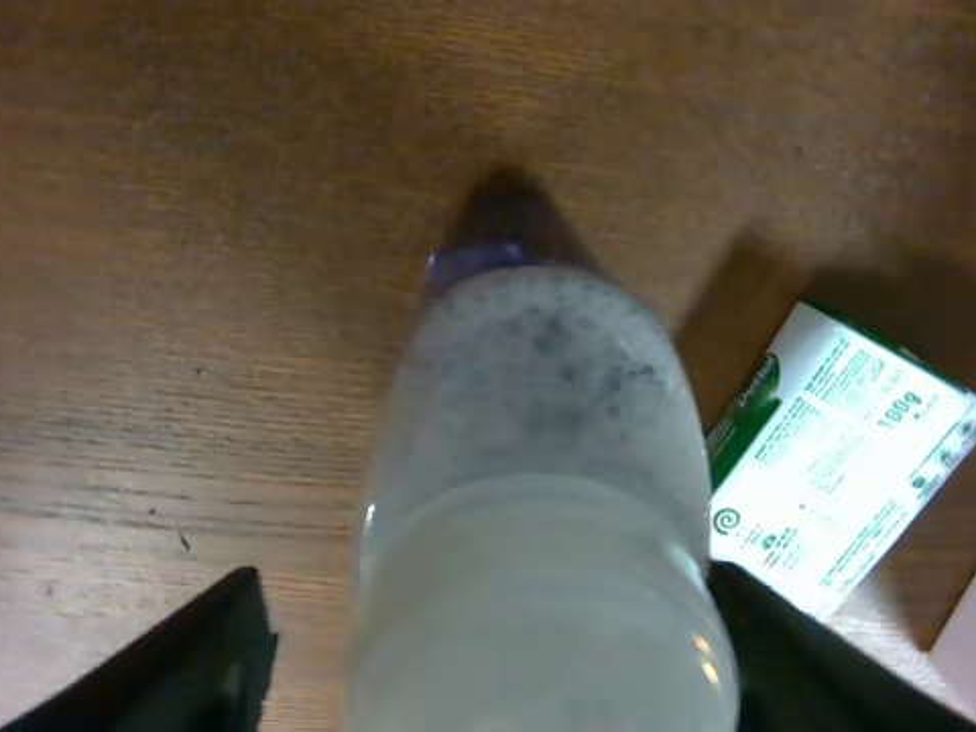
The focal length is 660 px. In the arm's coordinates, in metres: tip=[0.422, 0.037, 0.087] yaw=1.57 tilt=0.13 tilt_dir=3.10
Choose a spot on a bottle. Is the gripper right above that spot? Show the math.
Bottle: at (539, 507)
Spot straight below the gripper: (488, 377)
Offset right in the picture ≈ 0.006 m
Offset up in the picture ≈ 0.023 m (as if seen from straight overhead; perspective puts the point's pixel below the landing spot)
Picture right, in the arm's axes = (cos(yaw), sin(yaw)) = (cos(1.57), sin(1.57)) = (0.001, 1.000)
Picture up, in the arm's axes = (-sin(yaw), cos(yaw)) = (-1.000, 0.001)
Move = offset right · picture right + offset up · picture up = 0.006 · (0.001, 1.000) + 0.023 · (-1.000, 0.001) = (-0.023, 0.006) m
New position = tip + move = (0.422, 0.037) + (-0.023, 0.006) = (0.399, 0.043) m
Length of the move = √((-0.023)² + 0.006²) = 0.024 m
Lined up (within 0.02 m)? 0.024 ≥ 0.02, so no
